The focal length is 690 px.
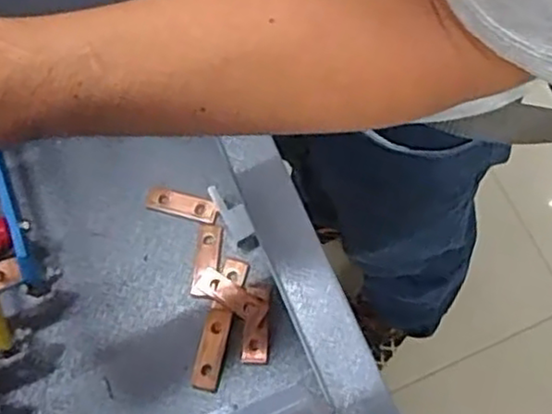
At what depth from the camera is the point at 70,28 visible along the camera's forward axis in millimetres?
265

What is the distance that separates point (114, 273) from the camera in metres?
0.580

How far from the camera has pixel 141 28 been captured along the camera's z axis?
10.62 inches

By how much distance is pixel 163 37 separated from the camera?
27.0 centimetres

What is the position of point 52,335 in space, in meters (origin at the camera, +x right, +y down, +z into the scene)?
(-0.177, 0.101, 0.564)

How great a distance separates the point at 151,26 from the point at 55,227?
0.357 m

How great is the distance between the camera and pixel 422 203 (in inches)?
23.22

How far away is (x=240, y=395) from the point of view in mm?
536

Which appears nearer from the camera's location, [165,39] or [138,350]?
[165,39]

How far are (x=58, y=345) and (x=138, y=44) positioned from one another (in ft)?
1.179

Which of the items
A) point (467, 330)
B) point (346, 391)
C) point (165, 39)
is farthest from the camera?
point (467, 330)

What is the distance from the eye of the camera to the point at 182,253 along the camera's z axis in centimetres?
58.0

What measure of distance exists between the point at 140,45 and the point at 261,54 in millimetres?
47

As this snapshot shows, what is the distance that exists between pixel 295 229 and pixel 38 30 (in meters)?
0.209

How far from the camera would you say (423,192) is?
1.892 ft

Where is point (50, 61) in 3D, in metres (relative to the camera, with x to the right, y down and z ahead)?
(-0.085, -0.055, 0.261)

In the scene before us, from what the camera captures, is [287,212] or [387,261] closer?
[287,212]

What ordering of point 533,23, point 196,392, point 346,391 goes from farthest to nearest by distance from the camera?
1. point 196,392
2. point 346,391
3. point 533,23

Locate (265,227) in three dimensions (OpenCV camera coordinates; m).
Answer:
(-0.006, 0.013, 0.430)

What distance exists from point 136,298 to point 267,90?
0.333 metres

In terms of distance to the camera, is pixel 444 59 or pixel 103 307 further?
pixel 103 307

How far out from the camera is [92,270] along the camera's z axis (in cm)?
58.1

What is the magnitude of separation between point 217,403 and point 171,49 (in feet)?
1.112
